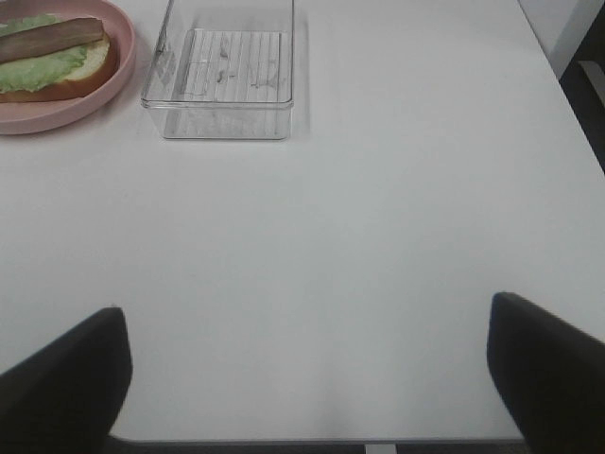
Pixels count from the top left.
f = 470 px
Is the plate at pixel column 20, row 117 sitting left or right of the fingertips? left
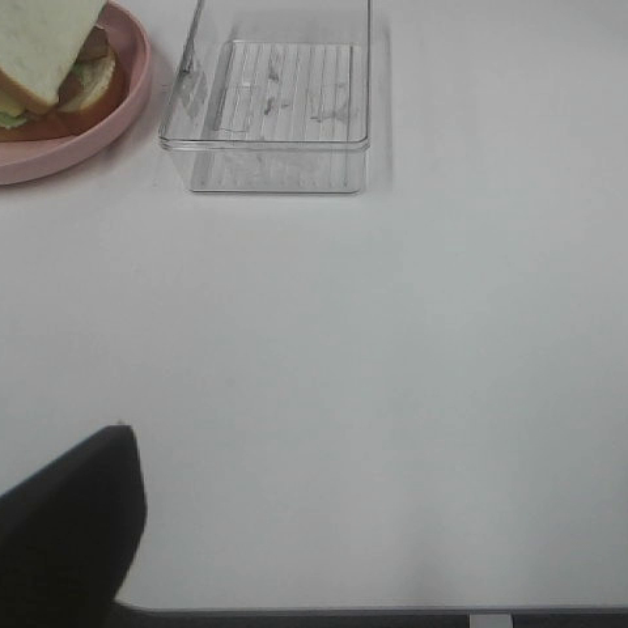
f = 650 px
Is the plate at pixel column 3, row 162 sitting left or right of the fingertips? left
